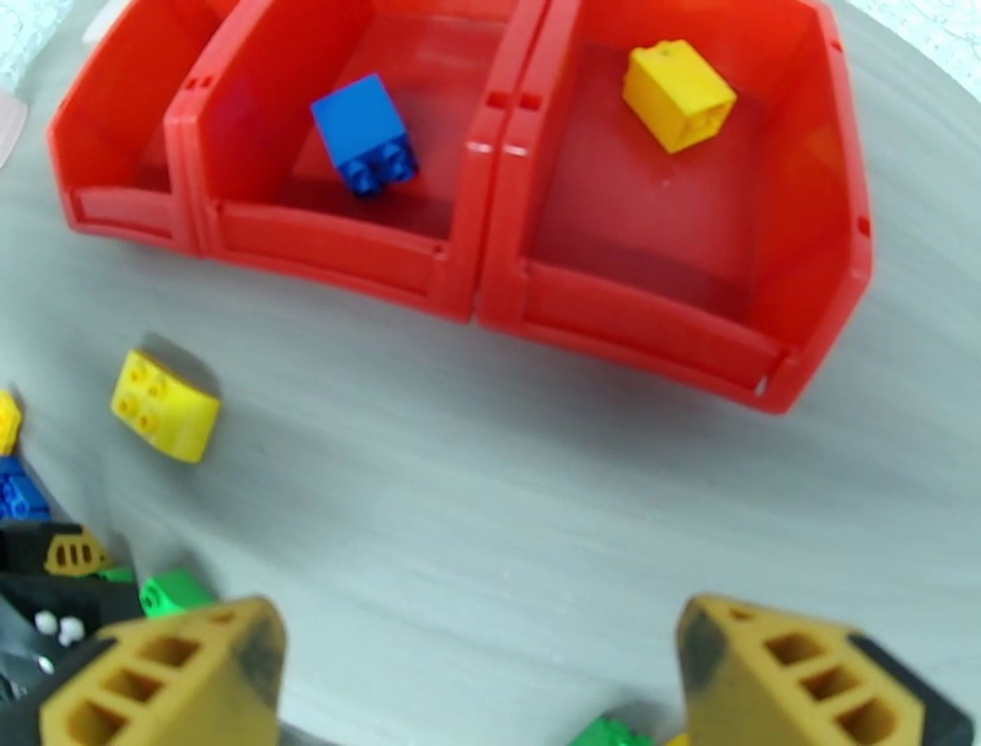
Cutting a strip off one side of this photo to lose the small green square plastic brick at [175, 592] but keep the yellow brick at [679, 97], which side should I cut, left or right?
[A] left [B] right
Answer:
A
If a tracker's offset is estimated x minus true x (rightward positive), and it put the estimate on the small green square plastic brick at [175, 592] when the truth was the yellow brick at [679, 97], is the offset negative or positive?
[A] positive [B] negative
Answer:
B
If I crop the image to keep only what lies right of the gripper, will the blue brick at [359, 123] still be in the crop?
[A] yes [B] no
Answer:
B
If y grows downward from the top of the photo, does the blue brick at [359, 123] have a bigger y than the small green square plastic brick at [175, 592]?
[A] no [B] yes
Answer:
A
